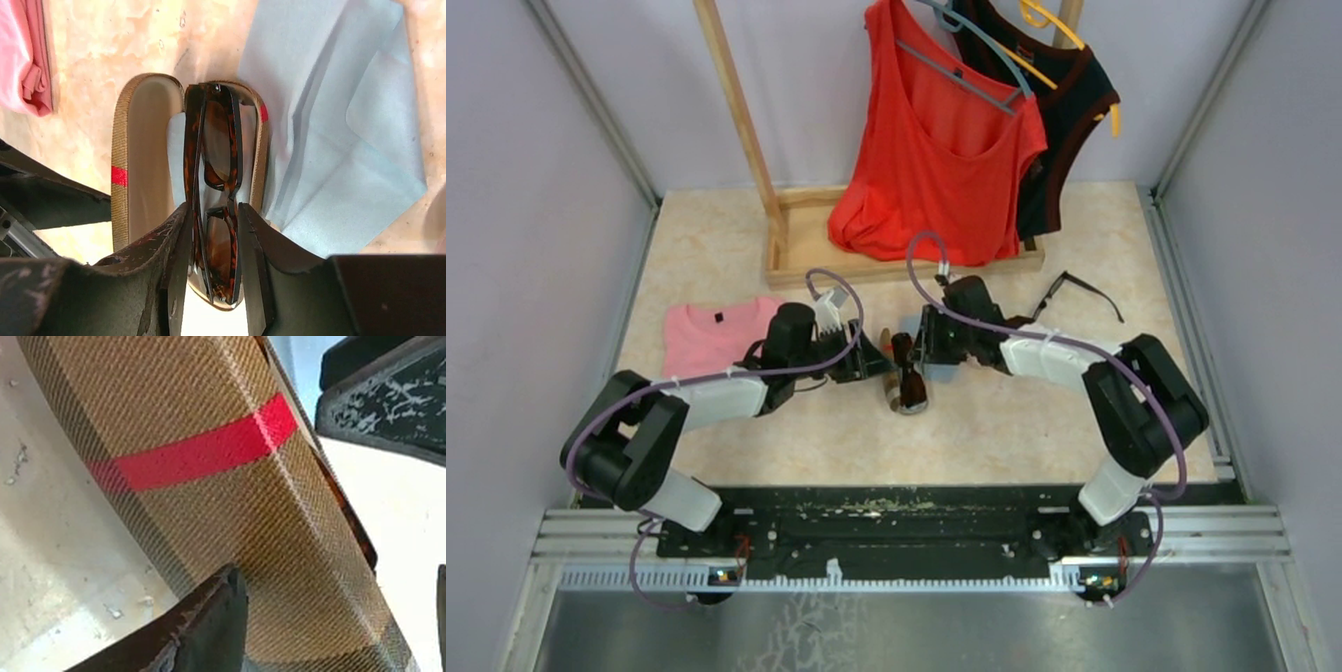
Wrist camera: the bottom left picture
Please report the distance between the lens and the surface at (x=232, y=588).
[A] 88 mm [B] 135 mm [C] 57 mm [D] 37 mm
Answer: B
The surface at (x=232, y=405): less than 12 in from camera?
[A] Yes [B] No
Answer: A
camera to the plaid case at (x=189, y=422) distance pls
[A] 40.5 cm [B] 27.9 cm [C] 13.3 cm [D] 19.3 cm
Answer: C
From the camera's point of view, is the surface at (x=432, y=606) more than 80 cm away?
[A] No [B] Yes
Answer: A
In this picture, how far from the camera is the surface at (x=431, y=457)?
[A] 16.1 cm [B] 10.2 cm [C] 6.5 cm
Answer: A
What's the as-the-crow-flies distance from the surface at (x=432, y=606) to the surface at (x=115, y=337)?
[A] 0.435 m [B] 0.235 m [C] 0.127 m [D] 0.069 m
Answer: B
